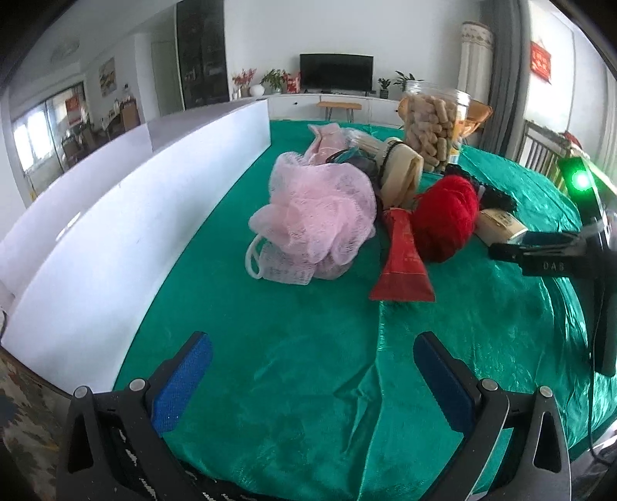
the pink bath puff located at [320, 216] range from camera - 0.14 m
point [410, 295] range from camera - 0.15 m
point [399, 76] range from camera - 1.96 m
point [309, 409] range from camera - 0.12 m
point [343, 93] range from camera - 2.25 m
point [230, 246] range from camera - 0.21 m
